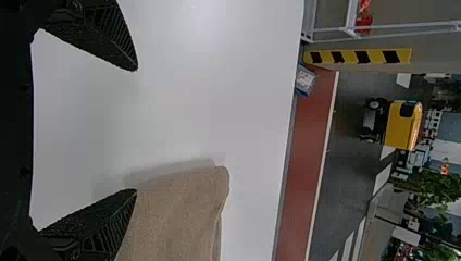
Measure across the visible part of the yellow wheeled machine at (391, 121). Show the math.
Actual size ≈ 71.0 cm
Opposite edges: (387, 145), (396, 101)
Apparent size = sqrt((396 - 387)^2 + (145 - 101)^2) = 45 px
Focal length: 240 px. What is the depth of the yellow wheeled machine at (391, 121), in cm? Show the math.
Depth = focal length * actual size / apparent size = 240 * 71.0 / 45 = 378.7 cm
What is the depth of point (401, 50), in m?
1.622
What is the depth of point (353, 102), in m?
3.433
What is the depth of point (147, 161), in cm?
30.9
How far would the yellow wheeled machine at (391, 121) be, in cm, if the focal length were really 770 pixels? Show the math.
Depth = focal length * actual size / apparent size = 770 * 71.0 / 45 = 1214.9 cm
